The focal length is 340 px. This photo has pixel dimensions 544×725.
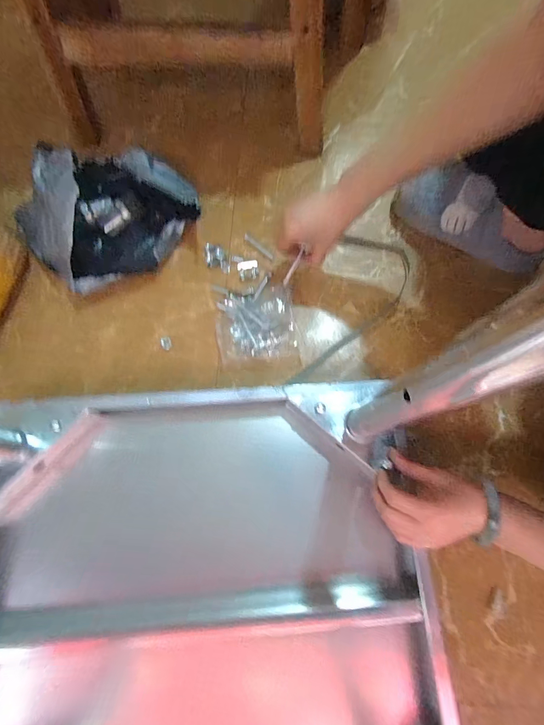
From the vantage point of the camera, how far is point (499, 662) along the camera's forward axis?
35.6 cm

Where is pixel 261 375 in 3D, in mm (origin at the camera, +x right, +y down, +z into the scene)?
(-14, 17, 457)

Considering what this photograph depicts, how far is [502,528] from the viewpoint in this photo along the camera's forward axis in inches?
12.62

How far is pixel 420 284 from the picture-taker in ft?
1.622

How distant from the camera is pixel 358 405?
1.320 feet

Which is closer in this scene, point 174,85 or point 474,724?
point 474,724

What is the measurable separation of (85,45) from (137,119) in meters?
0.107

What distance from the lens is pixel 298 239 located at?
41.6cm

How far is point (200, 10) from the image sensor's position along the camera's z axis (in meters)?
0.607

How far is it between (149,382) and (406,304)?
1.205 ft

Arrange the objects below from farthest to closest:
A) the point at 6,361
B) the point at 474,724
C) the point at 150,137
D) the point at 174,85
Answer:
the point at 150,137, the point at 174,85, the point at 6,361, the point at 474,724

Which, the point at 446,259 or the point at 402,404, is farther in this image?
the point at 446,259

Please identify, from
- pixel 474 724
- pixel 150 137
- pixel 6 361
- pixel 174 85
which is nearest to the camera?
pixel 474 724

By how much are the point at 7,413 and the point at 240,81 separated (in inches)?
21.69

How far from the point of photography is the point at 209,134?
22.96 inches

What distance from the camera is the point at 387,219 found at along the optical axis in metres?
0.524

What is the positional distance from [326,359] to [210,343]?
0.158 metres

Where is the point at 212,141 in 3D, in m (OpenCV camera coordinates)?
(-0.103, -0.382, 0.594)

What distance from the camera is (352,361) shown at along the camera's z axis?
462 millimetres

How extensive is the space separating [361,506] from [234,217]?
0.450 meters

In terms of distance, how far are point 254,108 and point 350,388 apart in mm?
472

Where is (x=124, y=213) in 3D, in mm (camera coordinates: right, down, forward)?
(-214, -216, 498)

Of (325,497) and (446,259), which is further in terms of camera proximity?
(446,259)
